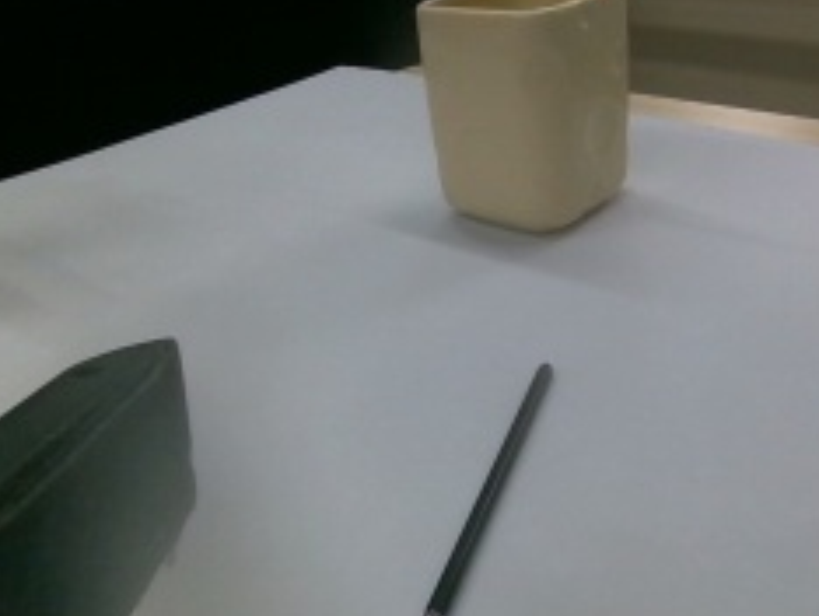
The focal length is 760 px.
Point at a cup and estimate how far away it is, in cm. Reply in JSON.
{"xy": [523, 33], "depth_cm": 32.6}
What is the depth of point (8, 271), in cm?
41.3
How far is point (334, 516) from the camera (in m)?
0.239
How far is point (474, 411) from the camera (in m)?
0.276
